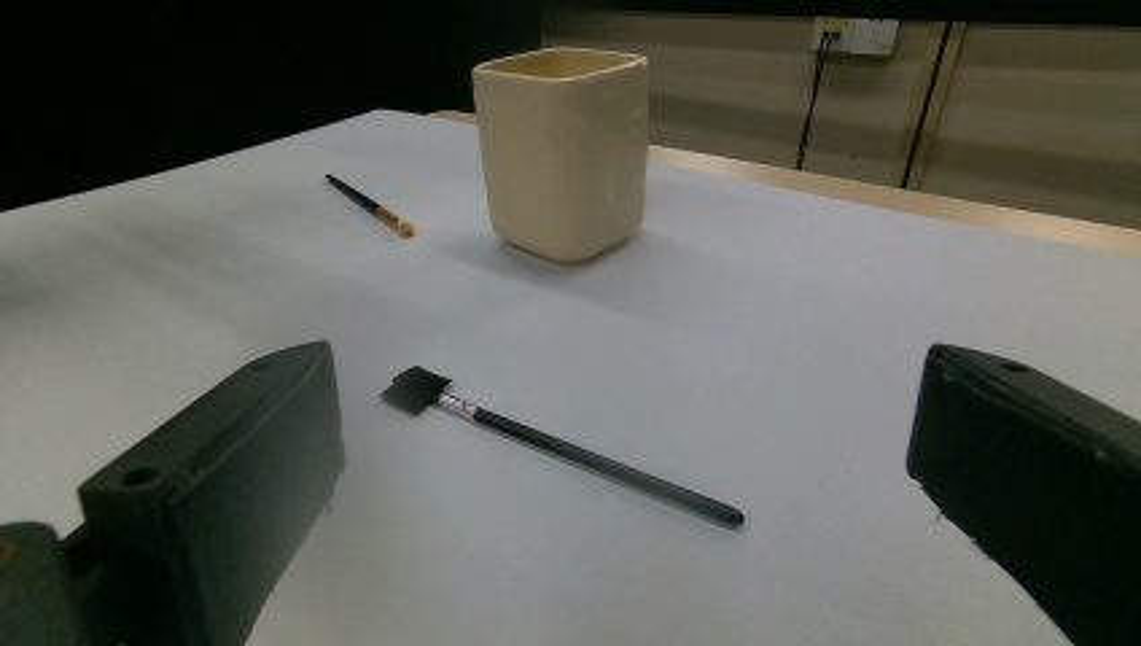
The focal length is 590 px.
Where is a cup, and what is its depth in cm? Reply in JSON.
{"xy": [561, 95], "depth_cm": 30.0}
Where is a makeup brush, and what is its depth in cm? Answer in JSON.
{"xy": [367, 203], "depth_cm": 45.0}
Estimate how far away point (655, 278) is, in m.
0.35
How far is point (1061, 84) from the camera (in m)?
1.16
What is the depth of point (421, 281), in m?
0.36
